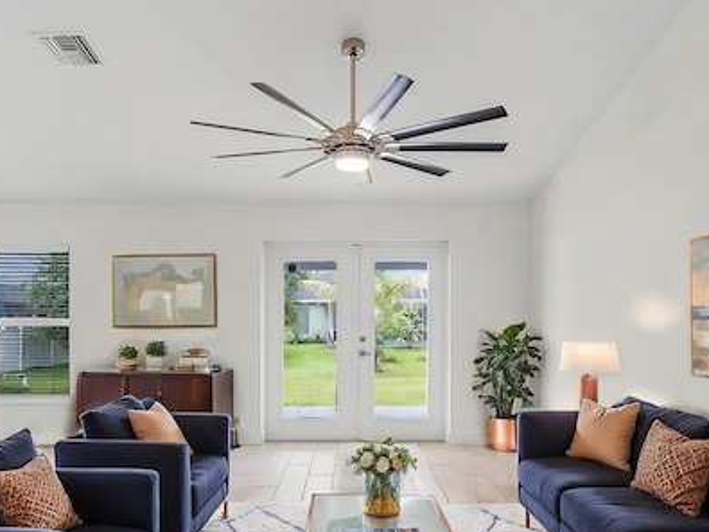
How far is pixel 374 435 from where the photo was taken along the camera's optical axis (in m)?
6.66

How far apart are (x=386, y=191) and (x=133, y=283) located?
273 centimetres

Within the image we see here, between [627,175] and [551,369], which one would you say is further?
[551,369]

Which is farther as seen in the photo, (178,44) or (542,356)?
(542,356)

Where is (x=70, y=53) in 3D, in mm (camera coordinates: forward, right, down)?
(3966, -1736, -1294)

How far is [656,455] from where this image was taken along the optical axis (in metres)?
3.22

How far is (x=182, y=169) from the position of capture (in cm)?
576

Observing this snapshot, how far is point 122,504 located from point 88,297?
4.20 meters

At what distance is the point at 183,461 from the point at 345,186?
140 inches

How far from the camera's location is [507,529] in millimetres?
3950

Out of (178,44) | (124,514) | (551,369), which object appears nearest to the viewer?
(124,514)

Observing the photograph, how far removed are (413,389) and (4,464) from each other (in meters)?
4.65

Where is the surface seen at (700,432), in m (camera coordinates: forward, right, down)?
(3.28, 1.76, 0.85)

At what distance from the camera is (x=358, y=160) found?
10.6 ft

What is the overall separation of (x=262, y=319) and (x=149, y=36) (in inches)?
131

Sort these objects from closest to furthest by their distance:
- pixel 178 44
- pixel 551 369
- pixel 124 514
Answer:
1. pixel 124 514
2. pixel 178 44
3. pixel 551 369

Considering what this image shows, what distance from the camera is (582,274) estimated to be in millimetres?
5257

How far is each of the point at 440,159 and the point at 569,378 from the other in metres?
2.17

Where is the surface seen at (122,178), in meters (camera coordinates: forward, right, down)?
(5.95, -2.15, -0.80)

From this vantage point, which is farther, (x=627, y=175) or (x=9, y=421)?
(x=9, y=421)

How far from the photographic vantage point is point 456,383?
6516 mm

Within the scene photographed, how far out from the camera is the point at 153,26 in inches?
147

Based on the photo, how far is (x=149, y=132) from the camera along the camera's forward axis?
506 centimetres
